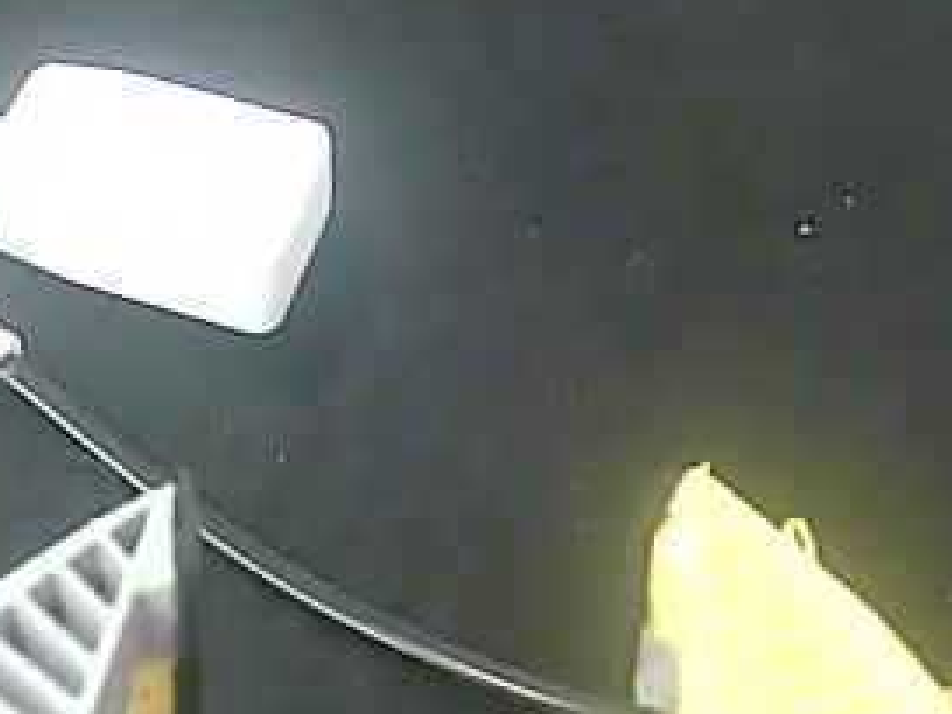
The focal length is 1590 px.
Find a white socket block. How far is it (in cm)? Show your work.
Location: (159, 190)
Opposite edges: (109, 293), (170, 81)
Apparent span = √((170 - 109)² + (293 - 81)²) = 221 px
True span ≈ 3.3 cm
Depth = focal length × true span / apparent span = 1590 × 3.3 / 221 = 23.7 cm
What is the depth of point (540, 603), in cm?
22.5
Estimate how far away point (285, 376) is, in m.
0.241
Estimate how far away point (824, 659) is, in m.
0.096
